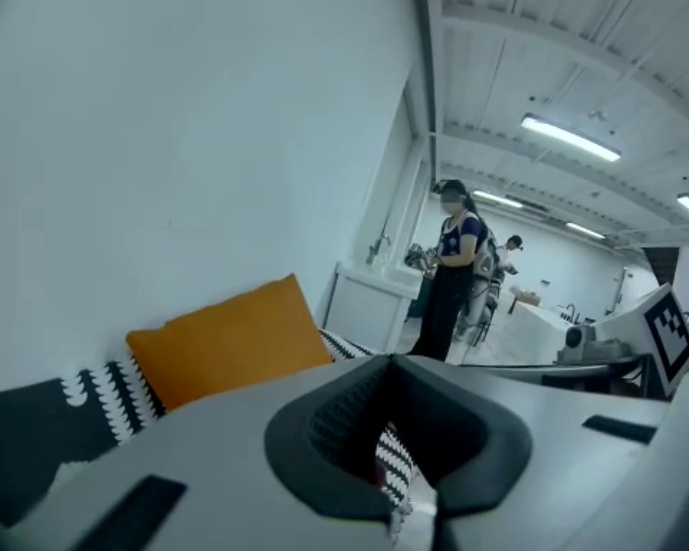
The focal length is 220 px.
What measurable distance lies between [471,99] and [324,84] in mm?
2350

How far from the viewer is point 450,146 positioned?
3062mm

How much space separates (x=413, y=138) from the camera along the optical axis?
8.900ft

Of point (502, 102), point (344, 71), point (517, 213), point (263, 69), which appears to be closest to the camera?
point (263, 69)

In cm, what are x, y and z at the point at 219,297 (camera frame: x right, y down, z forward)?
(-37.1, 6.9, 62.9)

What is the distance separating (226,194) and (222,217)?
0.061m

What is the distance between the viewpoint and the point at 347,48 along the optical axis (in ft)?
2.005

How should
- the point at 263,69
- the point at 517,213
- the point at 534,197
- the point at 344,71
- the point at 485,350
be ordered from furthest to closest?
1. the point at 517,213
2. the point at 534,197
3. the point at 485,350
4. the point at 344,71
5. the point at 263,69

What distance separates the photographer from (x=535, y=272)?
156.97 inches

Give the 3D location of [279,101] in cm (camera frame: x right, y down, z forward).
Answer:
(-21.2, -50.0, 52.7)

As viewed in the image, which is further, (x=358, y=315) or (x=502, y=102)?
(x=502, y=102)

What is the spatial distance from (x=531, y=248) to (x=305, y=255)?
214.25 inches

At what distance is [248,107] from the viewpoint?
45.8 cm

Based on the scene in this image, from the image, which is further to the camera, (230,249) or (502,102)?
(502,102)

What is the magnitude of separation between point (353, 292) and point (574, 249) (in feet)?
19.469

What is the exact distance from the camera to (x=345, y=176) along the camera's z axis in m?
1.061

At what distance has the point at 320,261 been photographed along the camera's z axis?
3.748ft

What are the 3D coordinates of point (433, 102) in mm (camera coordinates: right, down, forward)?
(998, -2069, 1979)

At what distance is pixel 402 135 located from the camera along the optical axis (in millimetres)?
2189

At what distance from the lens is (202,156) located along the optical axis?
42.6 centimetres

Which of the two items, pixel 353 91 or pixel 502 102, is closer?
pixel 353 91

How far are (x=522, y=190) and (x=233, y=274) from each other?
16.760 feet

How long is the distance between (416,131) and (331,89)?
2553mm
